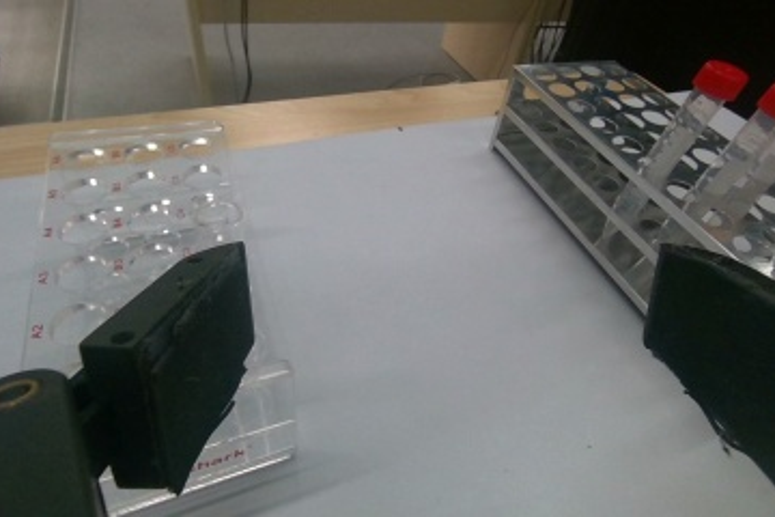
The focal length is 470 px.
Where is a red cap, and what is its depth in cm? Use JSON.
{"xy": [722, 80], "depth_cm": 22.9}
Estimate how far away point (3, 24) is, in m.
1.850
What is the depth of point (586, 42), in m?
1.349
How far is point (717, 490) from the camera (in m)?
0.221
